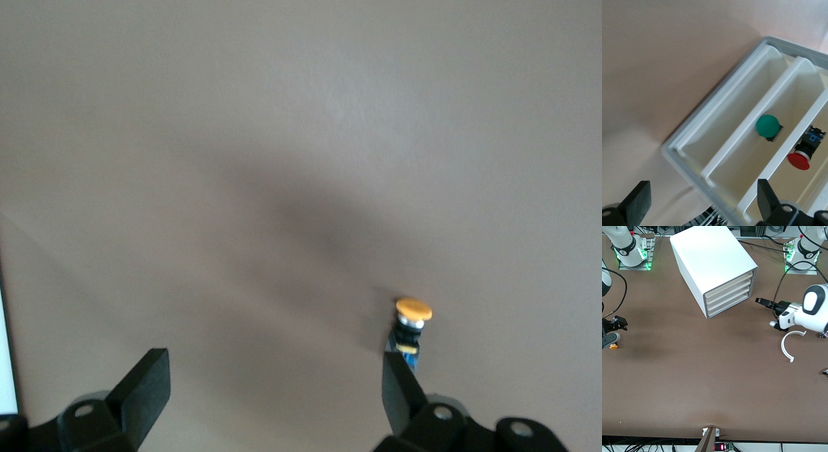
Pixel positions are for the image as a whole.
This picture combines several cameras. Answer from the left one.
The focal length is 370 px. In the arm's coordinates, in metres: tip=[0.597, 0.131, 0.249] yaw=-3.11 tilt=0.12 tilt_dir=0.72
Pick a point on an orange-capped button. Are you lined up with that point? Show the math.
Orange-capped button: pixel (413, 325)
Where the gripper would land: (312, 237)
Offset right in the picture ≈ 0.110 m
Offset up in the picture ≈ -0.092 m
Picture right, in the arm's axes = (cos(yaw), sin(yaw)) = (cos(-3.11), sin(-3.11)) = (-1.000, -0.032)
Picture up, in the arm's axes = (-sin(yaw), cos(yaw)) = (0.032, -1.000)
Move = offset right × picture right + offset up × picture up = 0.110 × (-1.000, -0.032) + (-0.092) × (0.032, -1.000) = (-0.113, 0.088) m
Goal = tip + move = (0.597, 0.131) + (-0.113, 0.088) = (0.484, 0.219) m
Distance to move = √((-0.113)² + 0.088²) = 0.143 m
Lined up (within 0.02 m)? 0.143 ≥ 0.02, so no
